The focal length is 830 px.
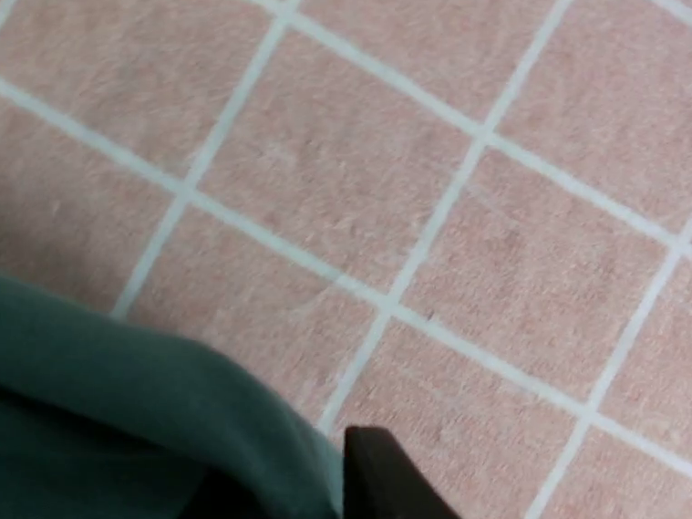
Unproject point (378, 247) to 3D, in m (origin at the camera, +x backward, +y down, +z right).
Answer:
(-0.165, -0.002, 0.006)

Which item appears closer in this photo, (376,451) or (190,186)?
(376,451)

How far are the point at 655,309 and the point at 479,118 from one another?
0.054 m

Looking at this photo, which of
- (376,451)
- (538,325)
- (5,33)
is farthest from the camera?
(538,325)

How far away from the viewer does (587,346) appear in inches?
6.79

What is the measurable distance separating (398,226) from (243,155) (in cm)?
3.4

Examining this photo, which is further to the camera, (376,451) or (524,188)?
(524,188)

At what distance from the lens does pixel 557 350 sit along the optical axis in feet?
0.563

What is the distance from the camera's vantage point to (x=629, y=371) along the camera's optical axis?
17.4 cm

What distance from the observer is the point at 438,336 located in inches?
6.59

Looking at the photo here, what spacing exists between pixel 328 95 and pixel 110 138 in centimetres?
4.3

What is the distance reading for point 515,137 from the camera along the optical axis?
0.555ft

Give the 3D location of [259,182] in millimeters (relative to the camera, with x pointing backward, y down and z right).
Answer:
(-161, -15, -17)

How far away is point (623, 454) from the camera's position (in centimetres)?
17.4

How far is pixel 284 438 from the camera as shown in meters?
0.104

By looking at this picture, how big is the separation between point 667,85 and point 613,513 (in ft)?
0.289

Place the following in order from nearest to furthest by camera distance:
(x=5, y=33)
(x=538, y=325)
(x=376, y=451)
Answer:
(x=376, y=451)
(x=5, y=33)
(x=538, y=325)

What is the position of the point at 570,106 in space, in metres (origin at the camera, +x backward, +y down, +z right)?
(-0.171, -0.031, 0.045)

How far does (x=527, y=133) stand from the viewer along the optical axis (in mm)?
170

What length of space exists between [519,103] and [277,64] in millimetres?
49

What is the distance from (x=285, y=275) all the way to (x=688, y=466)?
92mm

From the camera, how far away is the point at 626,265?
174 millimetres
